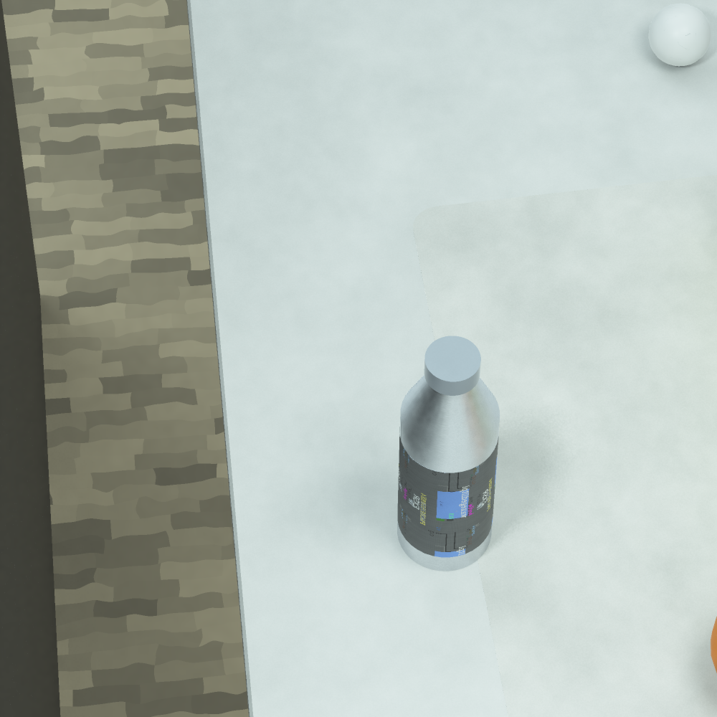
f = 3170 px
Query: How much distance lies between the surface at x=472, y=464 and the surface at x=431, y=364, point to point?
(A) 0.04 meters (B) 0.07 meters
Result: (B)
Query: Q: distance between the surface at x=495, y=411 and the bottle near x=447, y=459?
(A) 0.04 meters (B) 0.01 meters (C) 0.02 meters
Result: (A)
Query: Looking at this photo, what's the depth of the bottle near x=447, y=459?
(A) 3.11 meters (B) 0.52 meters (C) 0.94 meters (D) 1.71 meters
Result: (D)
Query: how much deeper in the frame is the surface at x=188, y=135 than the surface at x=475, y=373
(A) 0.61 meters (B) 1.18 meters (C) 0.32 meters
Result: (B)
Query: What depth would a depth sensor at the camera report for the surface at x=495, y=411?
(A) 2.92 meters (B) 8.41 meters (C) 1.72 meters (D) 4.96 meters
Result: (C)
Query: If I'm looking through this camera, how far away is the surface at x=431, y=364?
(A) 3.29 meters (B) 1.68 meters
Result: (B)
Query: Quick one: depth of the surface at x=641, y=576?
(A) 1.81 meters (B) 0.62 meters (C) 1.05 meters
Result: (A)
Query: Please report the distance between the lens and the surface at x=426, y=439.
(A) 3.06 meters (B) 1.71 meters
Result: (B)
